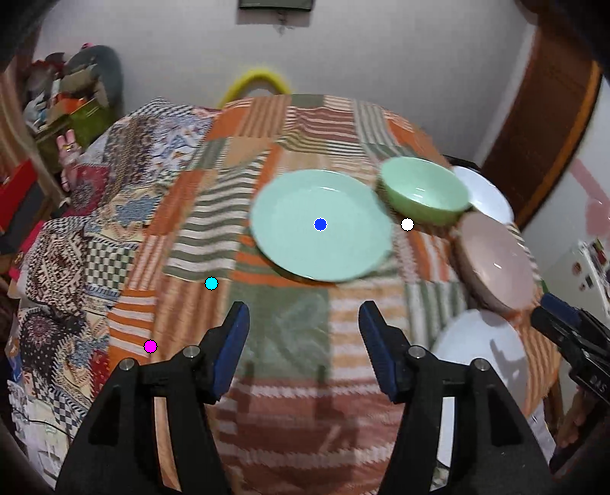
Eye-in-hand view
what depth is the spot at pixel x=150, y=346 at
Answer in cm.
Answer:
18.3
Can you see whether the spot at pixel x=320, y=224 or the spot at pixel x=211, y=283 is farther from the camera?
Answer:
spot at pixel x=320, y=224
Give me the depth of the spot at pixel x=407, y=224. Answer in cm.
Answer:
29.7
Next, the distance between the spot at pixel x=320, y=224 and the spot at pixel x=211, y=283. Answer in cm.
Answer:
15.5
